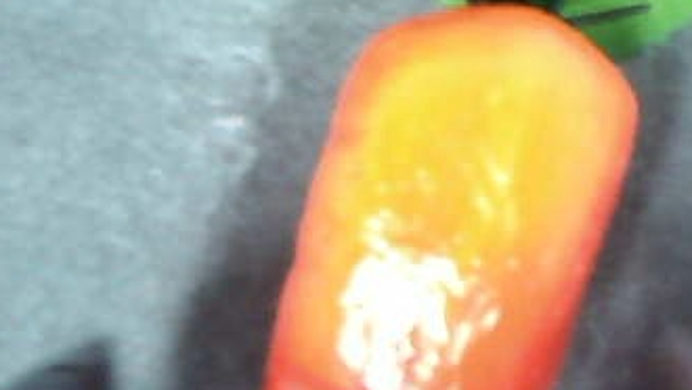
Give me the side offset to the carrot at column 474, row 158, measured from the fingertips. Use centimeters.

right 0.9

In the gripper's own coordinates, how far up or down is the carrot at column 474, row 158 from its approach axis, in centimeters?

up 3.6

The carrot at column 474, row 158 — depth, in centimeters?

10.7

